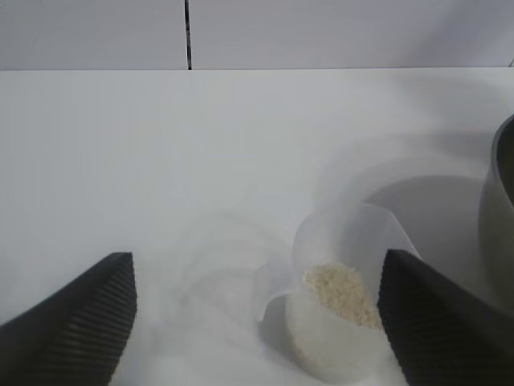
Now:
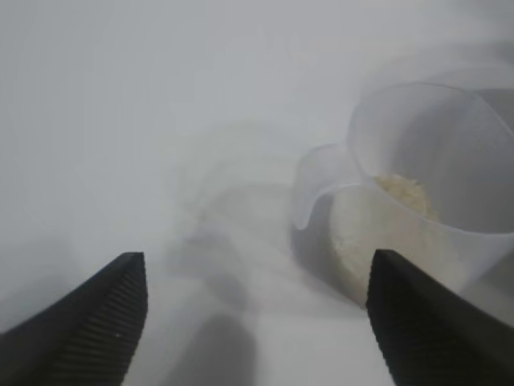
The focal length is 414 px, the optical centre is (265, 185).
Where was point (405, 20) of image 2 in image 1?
[355, 114]
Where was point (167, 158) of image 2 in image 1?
[152, 247]
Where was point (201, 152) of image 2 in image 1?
[181, 240]
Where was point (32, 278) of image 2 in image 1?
hidden
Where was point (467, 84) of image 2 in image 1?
[405, 172]
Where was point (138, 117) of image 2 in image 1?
[128, 209]
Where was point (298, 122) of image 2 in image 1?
[263, 211]
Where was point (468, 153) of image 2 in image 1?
[397, 243]
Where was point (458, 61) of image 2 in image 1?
[399, 152]
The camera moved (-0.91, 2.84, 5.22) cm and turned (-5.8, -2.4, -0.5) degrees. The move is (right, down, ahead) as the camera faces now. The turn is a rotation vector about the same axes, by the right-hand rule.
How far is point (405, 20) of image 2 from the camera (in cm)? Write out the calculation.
Match in image 1: (355, 114)
Lens distortion: small
Without the rotation = (355, 114) rotated by (5.8, 2.4, 0.5) degrees = (376, 70)
Shift in y = 70 - 20 = 50 px
Pixels from centre = 70 - 185 = -115 px
Depth = (focal length · move down - pixels from centre · move ahead) / shift = (414 · 2.84 - (-115) · 5.22) / 50 = (1175.76 - (-600.3)) / 50 = 1776.06 / 50 = 35.5 cm
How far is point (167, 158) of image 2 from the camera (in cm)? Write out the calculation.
Match in image 1: (152, 247)
Lens distortion: small
Without the rotation = (152, 247) rotated by (5.8, 2.4, 0.5) degrees = (171, 203)
Shift in y = 203 - 158 = 45 px
Pixels from centre = 203 - 185 = 18 px
Depth = (focal length · move down - pixels from centre · move ahead) / shift = (414 · 2.84 - 18 · 5.22) / 45 = (1175.76 - 93.96) / 45 = 1081.8 / 45 = 24.0 cm
